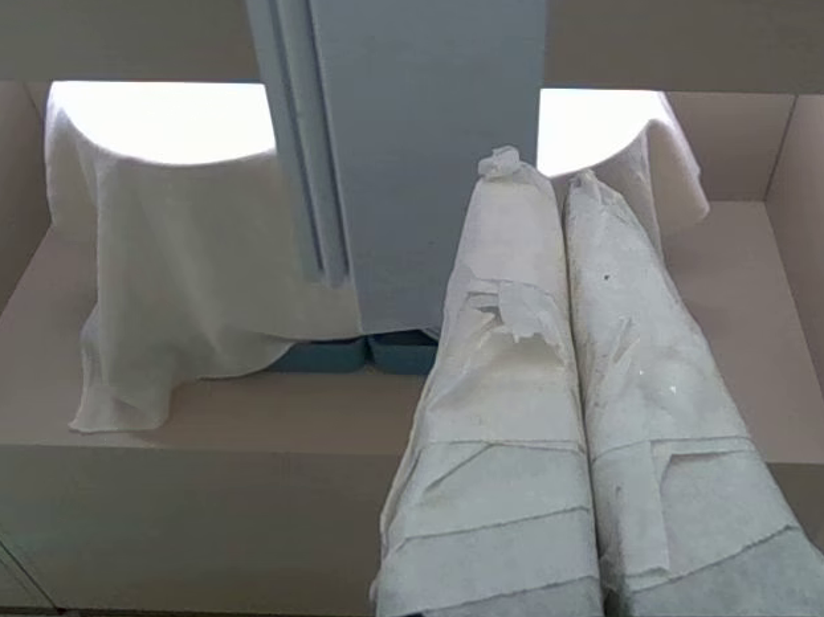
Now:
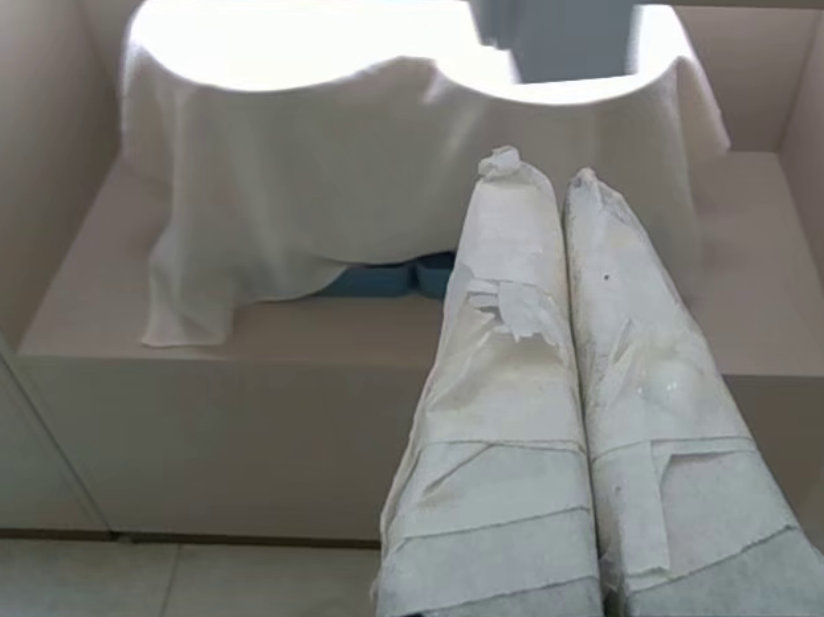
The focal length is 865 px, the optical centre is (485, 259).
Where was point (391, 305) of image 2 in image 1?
[345, 380]
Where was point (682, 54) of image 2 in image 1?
[656, 117]
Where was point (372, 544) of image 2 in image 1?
out of view
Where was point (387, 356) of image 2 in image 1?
[338, 442]
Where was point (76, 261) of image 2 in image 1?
[5, 332]
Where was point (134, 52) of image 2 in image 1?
[54, 115]
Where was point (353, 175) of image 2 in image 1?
[294, 251]
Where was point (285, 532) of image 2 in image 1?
[242, 608]
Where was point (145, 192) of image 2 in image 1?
[83, 252]
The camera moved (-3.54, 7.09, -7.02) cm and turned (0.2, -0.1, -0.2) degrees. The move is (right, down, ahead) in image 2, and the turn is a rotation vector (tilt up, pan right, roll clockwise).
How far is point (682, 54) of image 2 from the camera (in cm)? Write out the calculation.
Same point in image 1: (656, 117)
Lens distortion: small
With the camera's turn undone = (656, 117) rotated by (-0.2, 0.1, 0.2) degrees = (658, 121)
Parallax in y = 121 - 54 = 67 px
Pixels from centre = 121 - 259 = -138 px
Depth = (focal length × move down - pixels from centre × move ahead) / parallax = (865 × 7.09 - (-138) × (-7.02)) / 67 = (6132.85 - 968.76) / 67 = 5164.09 / 67 = 77.1 cm
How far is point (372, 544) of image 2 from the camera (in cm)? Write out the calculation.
Same point in image 1: out of view, so can't triangulate
Estimated depth ≈ 109.8 cm
